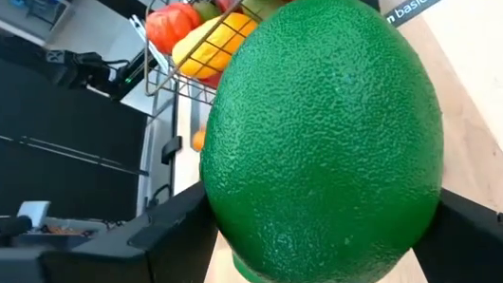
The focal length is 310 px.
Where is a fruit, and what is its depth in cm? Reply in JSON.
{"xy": [322, 155], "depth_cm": 6.8}
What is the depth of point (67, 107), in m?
2.087
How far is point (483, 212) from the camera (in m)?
0.073
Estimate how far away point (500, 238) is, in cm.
6.1
